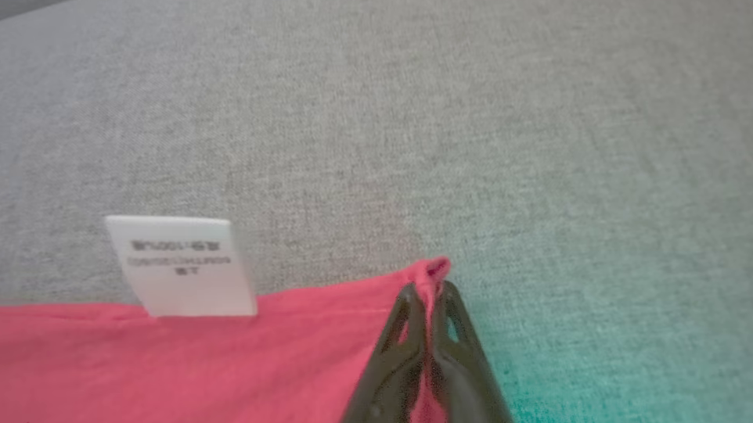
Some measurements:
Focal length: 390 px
Prompt: Do you know how wide the white care label seen at [180, 263] is?
Response: 30 millimetres

Prompt: What's the depth of the white care label seen at [180, 263] in this frame?
Response: 91 millimetres

